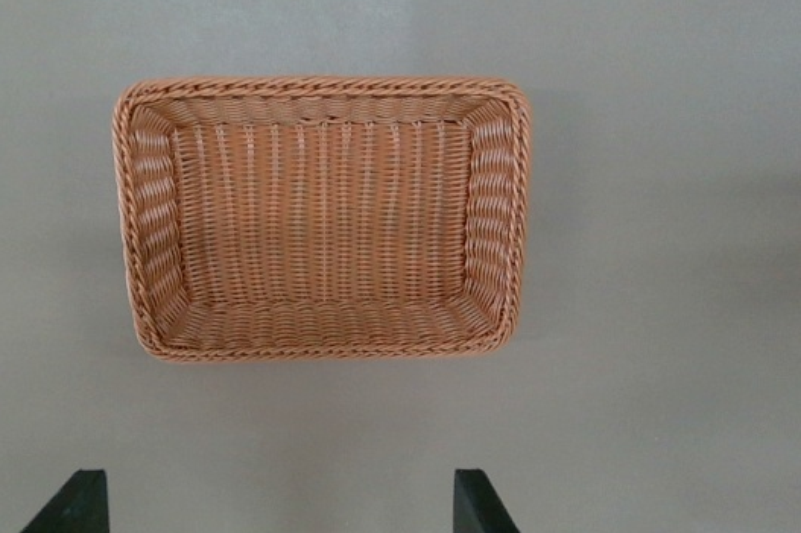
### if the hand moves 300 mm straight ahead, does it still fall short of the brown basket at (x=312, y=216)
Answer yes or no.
Yes.

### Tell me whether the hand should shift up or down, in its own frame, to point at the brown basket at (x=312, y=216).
Up.

